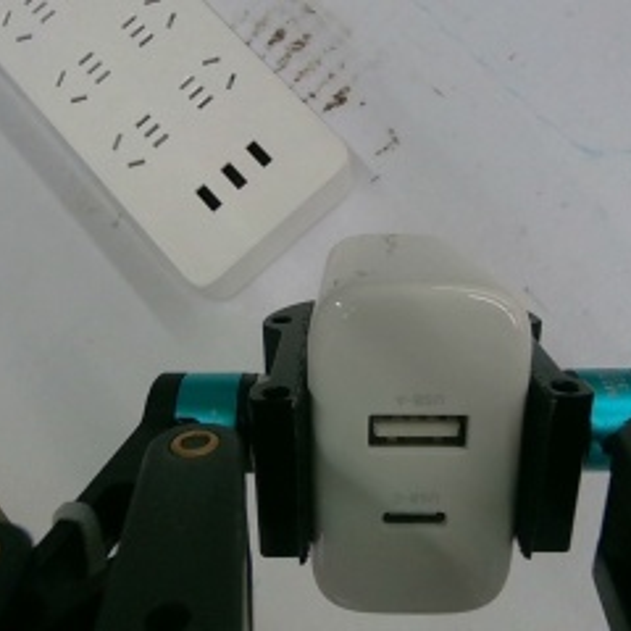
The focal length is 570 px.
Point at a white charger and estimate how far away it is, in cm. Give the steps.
Pixel: (419, 329)
Endpoints: (314, 423), (521, 423)
Size in pixels = 521 - 314 = 207 px
Physical size ≈ 3.0 cm
Depth = focal length × physical size / size in pixels = 570 × 3.0 / 207 = 8.3 cm
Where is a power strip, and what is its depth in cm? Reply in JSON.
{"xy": [211, 151], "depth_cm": 24.1}
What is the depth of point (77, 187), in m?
0.274
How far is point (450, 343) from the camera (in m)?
0.079
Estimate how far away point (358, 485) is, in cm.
8.5
